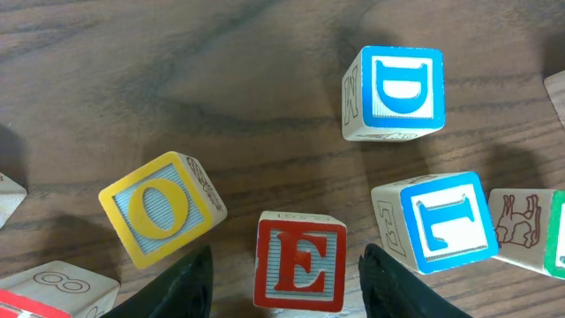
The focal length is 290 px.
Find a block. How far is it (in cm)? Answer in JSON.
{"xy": [163, 207], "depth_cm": 9.4}
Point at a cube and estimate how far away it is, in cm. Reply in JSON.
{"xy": [301, 238], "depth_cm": 9.3}
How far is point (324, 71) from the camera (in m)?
0.132
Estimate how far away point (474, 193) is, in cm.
9.9
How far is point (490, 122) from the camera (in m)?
0.132
